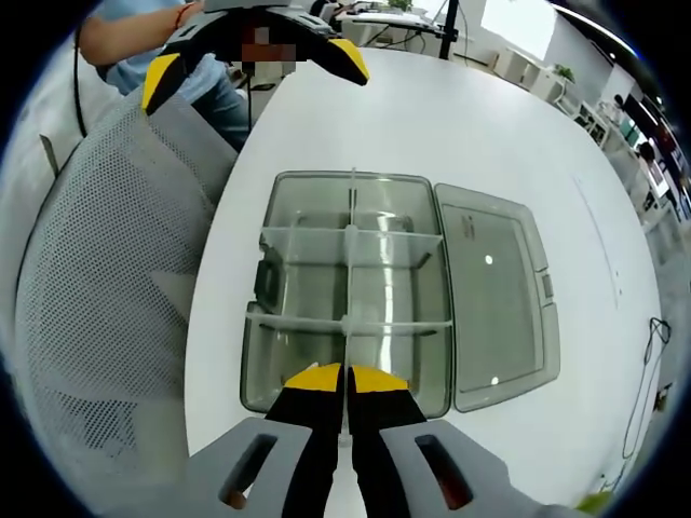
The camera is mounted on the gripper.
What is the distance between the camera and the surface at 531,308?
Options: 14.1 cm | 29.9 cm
14.1 cm
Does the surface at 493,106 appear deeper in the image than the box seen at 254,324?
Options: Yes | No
Yes
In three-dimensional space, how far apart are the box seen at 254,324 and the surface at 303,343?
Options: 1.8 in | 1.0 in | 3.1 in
1.8 in
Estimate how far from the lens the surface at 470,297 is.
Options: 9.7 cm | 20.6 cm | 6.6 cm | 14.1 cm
14.1 cm
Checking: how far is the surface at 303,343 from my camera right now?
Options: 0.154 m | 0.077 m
0.154 m
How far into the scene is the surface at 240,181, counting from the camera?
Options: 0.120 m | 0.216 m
0.216 m
